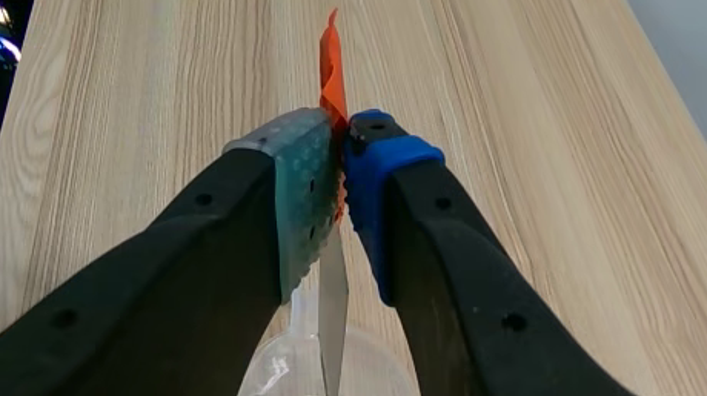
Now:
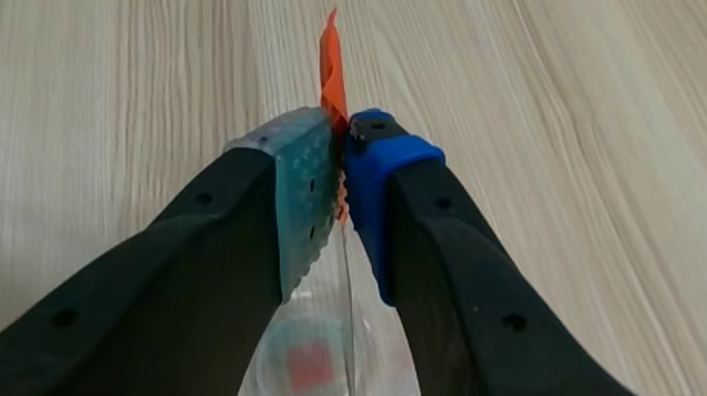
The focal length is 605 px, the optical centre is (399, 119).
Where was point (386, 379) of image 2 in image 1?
out of view
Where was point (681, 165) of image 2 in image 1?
[613, 309]
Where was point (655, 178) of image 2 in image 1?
[591, 319]
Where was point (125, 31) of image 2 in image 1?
[180, 161]
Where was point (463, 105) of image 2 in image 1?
hidden
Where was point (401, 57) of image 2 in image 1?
hidden
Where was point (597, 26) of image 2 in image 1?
[555, 186]
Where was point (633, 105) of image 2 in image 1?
[579, 255]
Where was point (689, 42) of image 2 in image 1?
[627, 204]
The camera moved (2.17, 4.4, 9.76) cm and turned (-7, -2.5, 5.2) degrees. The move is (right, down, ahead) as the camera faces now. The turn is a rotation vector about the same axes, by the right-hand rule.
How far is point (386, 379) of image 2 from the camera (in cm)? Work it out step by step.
Same point in image 1: out of view, so can't triangulate
Depth: about 27.7 cm
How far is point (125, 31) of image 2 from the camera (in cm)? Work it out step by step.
Same point in image 1: (180, 161)
Lens distortion: small
Corrected for the turn = (180, 161) rotated by (7, 2.5, -5.2) degrees = (211, 105)
Parallax in x = 211 - 125 = 86 px
Pixels from centre = 211 - 399 = -188 px
Depth = (focal length * move right - pixels from centre * move ahead) / parallax = (605 * 2.17 - (-188) * 9.76) / 86 = (1312.85 - (-1834.88)) / 86 = 3147.73 / 86 = 36.6 cm
